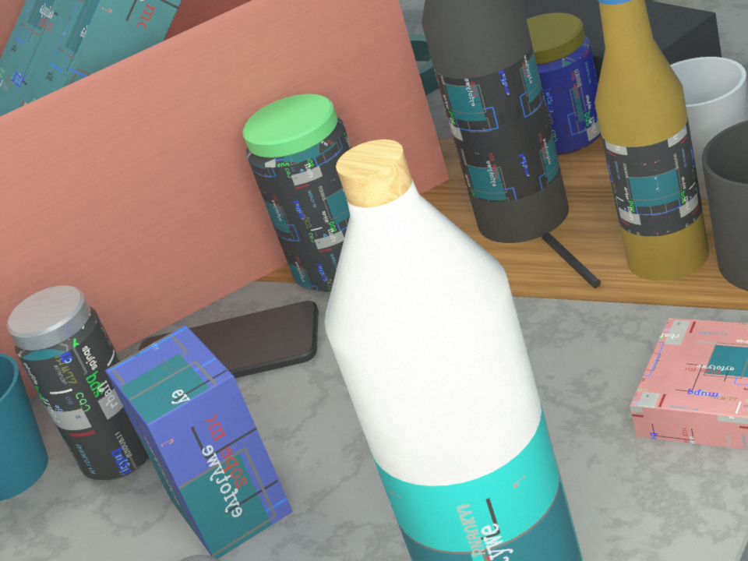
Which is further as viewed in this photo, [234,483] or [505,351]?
[234,483]

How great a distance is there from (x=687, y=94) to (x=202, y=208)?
39.5cm

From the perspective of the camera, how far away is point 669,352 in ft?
2.764

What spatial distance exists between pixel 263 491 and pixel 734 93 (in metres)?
0.449

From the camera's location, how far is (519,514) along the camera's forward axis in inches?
25.00

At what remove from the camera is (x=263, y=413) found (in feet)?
3.130

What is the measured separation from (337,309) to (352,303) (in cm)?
1.3

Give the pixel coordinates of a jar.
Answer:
(302,182)

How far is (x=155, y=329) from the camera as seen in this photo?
3.535 ft

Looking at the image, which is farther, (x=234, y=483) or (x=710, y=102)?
(x=710, y=102)

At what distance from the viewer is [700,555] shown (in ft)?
2.426

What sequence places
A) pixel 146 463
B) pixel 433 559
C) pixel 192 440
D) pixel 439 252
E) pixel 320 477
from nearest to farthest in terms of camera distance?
pixel 439 252 < pixel 433 559 < pixel 192 440 < pixel 320 477 < pixel 146 463

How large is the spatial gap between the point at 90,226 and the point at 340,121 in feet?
0.691

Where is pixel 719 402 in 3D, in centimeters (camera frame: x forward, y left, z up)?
(79.3, -21.0, -7.4)

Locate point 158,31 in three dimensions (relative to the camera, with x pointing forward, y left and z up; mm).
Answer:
(1050, 173, 200)

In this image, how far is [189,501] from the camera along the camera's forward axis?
0.814 m

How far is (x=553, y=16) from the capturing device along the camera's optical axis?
1.111 m

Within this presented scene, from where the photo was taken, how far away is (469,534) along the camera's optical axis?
0.634m
